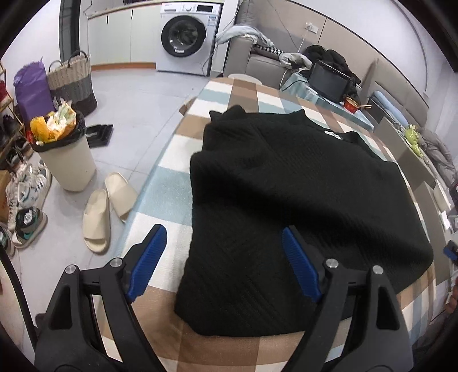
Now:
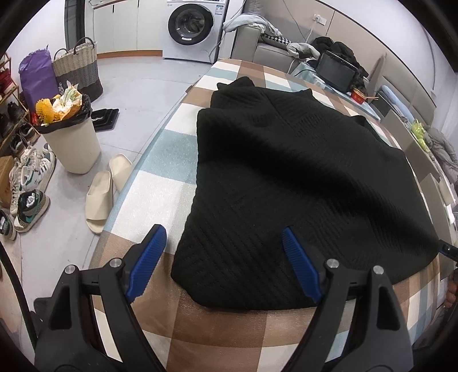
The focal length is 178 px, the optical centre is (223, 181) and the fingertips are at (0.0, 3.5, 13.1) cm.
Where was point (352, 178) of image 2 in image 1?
[342, 214]
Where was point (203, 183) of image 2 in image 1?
[197, 230]
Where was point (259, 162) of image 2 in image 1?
[250, 204]
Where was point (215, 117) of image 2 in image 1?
[208, 164]
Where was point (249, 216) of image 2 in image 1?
[241, 258]
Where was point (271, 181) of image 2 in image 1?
[262, 221]
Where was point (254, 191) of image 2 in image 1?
[245, 233]
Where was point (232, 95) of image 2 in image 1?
[224, 130]
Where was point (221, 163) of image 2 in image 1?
[215, 205]
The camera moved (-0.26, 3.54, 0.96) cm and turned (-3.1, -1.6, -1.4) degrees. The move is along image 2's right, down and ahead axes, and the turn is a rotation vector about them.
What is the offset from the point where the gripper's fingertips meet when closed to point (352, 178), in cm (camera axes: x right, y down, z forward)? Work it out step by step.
Same point in image 1: (342, 214)
Lens distortion: too large to triangulate
Depth ≈ 15.2 cm
Right of the camera ≈ 13.7 cm
Down from the camera ≈ -0.3 cm
Offset = (right, down, depth) − fingertips = (13.7, -0.3, 15.2) − (0.0, 3.5, 13.1) = (13.7, -3.8, 2.1) cm
Between the fingers? no
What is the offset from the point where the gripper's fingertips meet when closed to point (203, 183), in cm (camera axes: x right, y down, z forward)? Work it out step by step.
Same point in image 1: (197, 230)
Lens distortion: small
Without the rotation = (197, 230) rotated by (3.1, 1.6, 1.4) degrees = (201, 219)
Disparity in y = 219 − 183 = 36 px
Pixels from centre = 219 − 181 = 38 px
Depth = (focal length × move down − pixels from centre × move ahead) / disparity = (178 × 3.54 − 38 × 0.96) / 36 = (630.12 − 36.48) / 36 = 593.64 / 36 = 16.5 cm
Right of the camera = (x − centre x) × depth / focal length = (203 − 223) × 16.5 / 178 = -1.9 cm
Down from the camera = (y − centre y) × depth / focal length = (183 − 181) × 16.5 / 178 = 0.2 cm
Offset = (right, down, depth) − fingertips = (-1.9, 0.2, 16.5) − (0.0, 3.5, 13.1) = (-1.9, -3.3, 3.4) cm
Between the fingers? no
